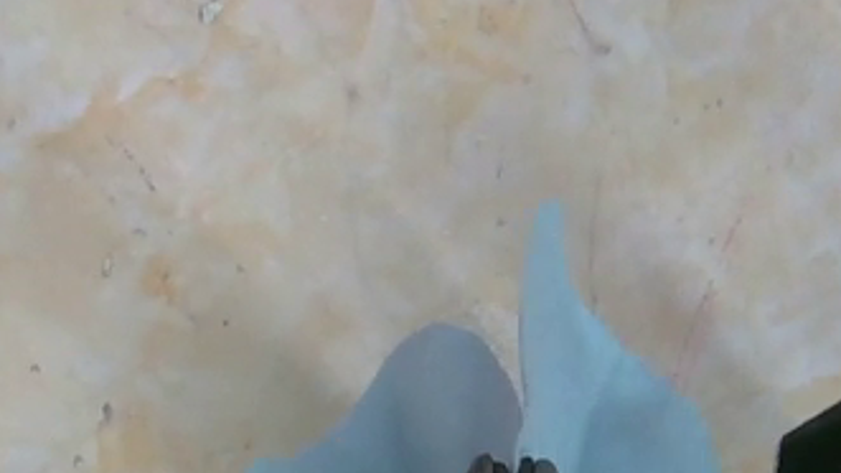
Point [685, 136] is 0.0 inches above the table.
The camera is 11.6 inches above the table.
